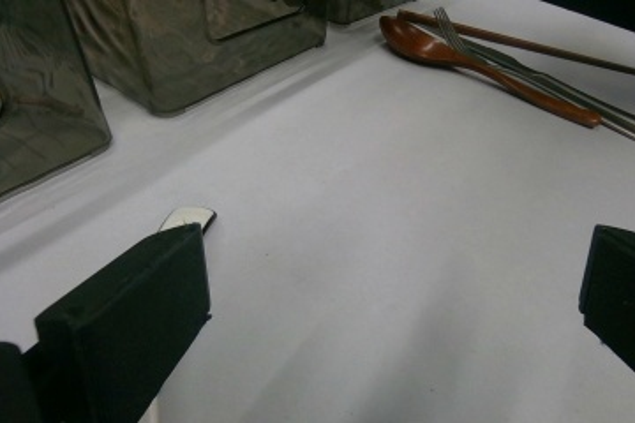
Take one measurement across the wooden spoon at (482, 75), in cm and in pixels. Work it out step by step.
Real span ~ 17.2 cm
Endpoints: (382, 28), (587, 126)
Span in pixels = sqrt((587 - 382)**2 + (126 - 28)**2) = 227 px
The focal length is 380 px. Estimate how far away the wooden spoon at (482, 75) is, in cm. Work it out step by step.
Depth = focal length * real span / span in pixels = 380 * 17.2 / 227 = 28.8 cm
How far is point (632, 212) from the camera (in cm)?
22.4
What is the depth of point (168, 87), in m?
0.20
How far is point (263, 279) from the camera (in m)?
0.15
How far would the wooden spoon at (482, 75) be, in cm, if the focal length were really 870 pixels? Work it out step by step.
Depth = focal length * real span / span in pixels = 870 * 17.2 / 227 = 65.9 cm
